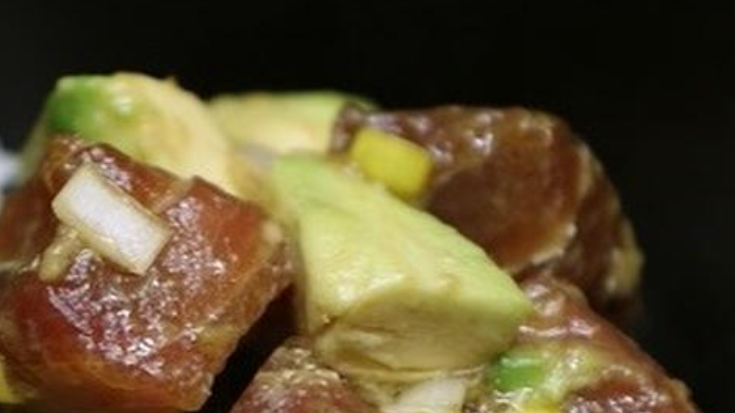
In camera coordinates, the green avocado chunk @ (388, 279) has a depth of 10 inches.
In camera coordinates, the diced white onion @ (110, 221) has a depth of 10 inches.
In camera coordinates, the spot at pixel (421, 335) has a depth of 10 inches.
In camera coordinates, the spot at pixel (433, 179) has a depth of 11 inches.
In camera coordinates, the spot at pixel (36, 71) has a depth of 13 inches.
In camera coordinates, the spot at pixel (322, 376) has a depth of 10 inches.
